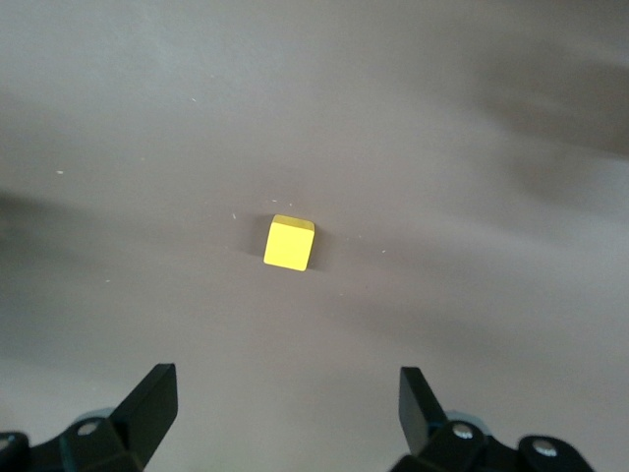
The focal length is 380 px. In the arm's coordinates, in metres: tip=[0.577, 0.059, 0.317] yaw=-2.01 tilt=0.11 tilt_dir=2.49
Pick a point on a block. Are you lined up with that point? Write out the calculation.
Block: pixel (290, 243)
Where the gripper would land: (310, 237)
Offset right in the picture ~ -0.023 m
Offset up in the picture ~ -0.006 m
Picture right, in the arm's axes = (cos(yaw), sin(yaw)) = (cos(-2.01), sin(-2.01)) = (-0.425, -0.905)
Picture up, in the arm's axes = (-sin(yaw), cos(yaw)) = (0.905, -0.425)
Move = offset right * picture right + offset up * picture up = -0.023 * (-0.425, -0.905) + (-0.006) * (0.905, -0.425) = (0.004, 0.023) m
New position = tip + move = (0.577, 0.059) + (0.004, 0.023) = (0.581, 0.082) m
Distance to move = sqrt(0.004**2 + 0.023**2) = 0.023 m
Lined up (within 0.02 m)? 0.023 >= 0.02, so no
